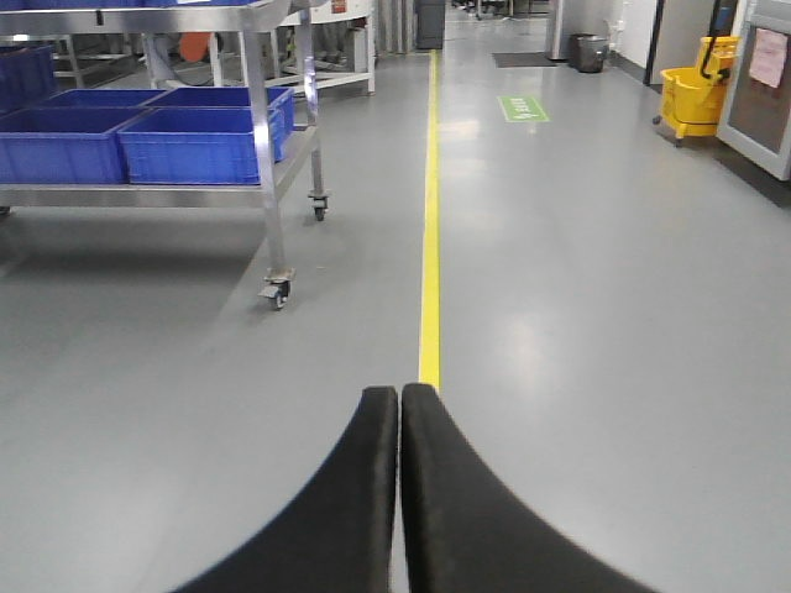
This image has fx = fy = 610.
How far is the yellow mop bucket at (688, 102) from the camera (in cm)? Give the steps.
True size ≈ 52.6 cm
Edges: (680, 138), (705, 38)
Size in the image = √((705 - 680)² + (138 - 38)²) = 103 px
Distance = focal length × true size / size in the image = 610 × 52.6 / 103 = 311.5 cm
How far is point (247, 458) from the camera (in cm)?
138.4
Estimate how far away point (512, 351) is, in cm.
172.7
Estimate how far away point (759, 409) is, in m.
1.496
